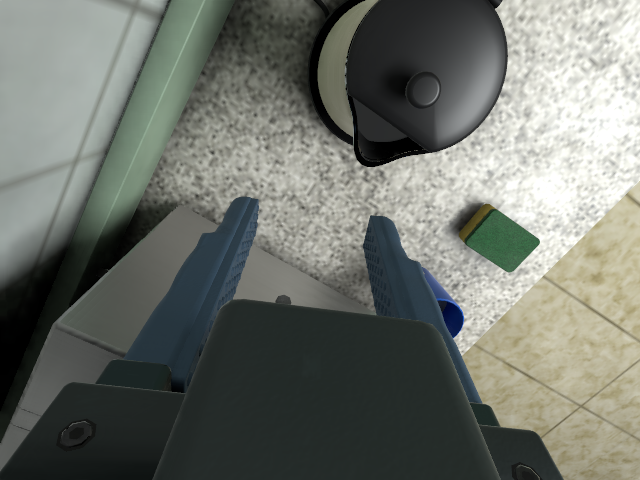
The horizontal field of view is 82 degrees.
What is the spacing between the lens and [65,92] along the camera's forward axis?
0.279m

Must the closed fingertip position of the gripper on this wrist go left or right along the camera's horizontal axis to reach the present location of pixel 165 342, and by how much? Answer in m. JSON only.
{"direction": "left", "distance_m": 0.031}

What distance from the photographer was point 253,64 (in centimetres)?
45.9

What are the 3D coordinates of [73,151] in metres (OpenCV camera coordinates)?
(-0.229, -0.082, 0.340)

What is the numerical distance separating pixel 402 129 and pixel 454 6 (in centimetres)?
8.5

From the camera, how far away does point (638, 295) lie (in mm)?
1682

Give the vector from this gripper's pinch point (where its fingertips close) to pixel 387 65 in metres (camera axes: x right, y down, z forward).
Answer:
(0.051, -0.116, 0.092)

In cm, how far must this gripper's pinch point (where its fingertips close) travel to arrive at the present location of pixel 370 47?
16.0

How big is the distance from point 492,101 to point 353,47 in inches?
4.40

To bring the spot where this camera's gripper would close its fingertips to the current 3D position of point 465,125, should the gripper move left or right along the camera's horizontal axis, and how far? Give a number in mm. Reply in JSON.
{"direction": "right", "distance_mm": 115}

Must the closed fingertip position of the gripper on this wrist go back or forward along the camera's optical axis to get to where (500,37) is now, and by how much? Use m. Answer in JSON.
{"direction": "forward", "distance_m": 0.089}

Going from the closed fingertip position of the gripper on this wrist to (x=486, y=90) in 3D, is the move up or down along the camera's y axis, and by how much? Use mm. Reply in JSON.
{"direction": "up", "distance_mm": 102}

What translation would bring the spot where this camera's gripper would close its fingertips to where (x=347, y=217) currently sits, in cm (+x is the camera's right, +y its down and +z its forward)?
(4.4, -2.6, 37.6)

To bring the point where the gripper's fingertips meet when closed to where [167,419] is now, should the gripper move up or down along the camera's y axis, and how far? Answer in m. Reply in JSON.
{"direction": "down", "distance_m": 0.035}

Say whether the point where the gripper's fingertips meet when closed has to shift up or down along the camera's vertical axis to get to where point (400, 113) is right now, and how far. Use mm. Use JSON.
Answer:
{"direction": "up", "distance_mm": 87}

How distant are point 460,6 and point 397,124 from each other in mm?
85

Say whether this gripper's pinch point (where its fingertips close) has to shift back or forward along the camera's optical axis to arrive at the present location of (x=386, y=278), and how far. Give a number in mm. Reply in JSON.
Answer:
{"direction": "back", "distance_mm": 46}

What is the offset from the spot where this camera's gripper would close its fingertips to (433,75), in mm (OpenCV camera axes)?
(80, -103, 78)

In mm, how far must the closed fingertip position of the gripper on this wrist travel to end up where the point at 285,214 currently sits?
377

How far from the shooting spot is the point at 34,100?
251mm
